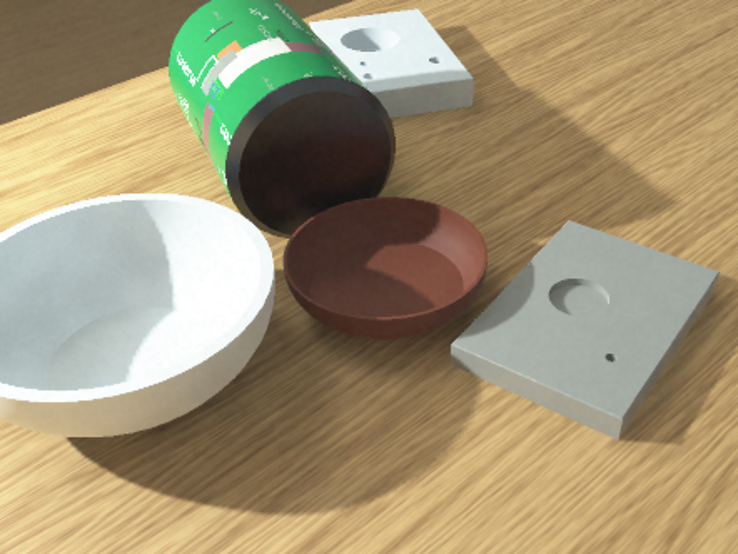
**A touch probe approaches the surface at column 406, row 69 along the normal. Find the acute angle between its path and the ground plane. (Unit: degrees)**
about 90 deg

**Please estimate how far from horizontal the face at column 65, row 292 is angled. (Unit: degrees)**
about 46 deg

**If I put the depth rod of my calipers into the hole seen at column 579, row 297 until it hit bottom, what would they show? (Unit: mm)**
about 3 millimetres

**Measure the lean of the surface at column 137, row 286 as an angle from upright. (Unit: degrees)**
about 49 deg

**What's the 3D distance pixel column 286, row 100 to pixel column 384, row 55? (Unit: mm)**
about 171 millimetres

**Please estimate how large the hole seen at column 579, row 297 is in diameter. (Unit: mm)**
about 23 millimetres

